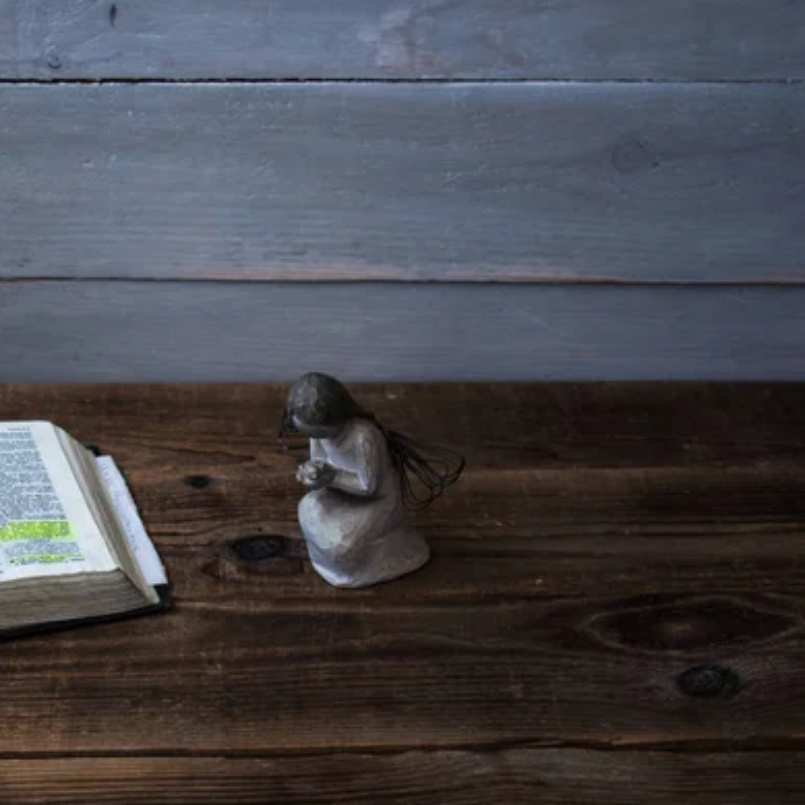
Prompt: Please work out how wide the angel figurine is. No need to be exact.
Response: approximately 0.1 m

